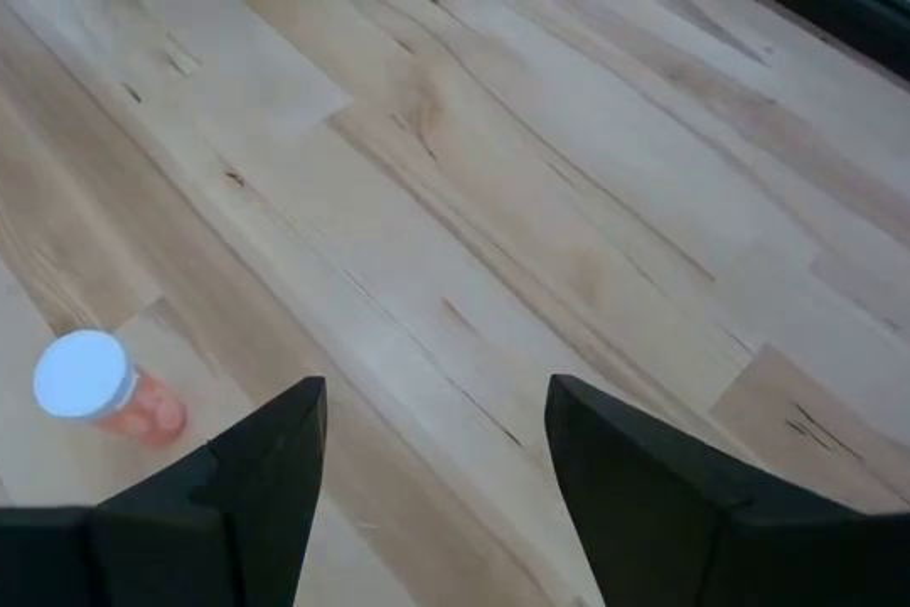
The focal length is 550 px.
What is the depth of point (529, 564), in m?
0.193
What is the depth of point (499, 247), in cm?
24.5
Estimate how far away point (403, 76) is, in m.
0.285
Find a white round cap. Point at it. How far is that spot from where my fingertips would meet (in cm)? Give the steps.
Where the fingertips would meet: at (437, 398), depth ≈ 10.9 cm
White round cap: at (86, 376), depth ≈ 15.6 cm
Forward = object depth - fingertip depth = 15.6 - 10.9 = 4.7 cm
Right of the fingertips ≈ -9.6 cm
Down from the fingertips ≈ 0.2 cm
Straight-line distance = √(forward² + right² + down²) = √(4.7² + (-9.6)² + 0.2²) = 10.7 cm
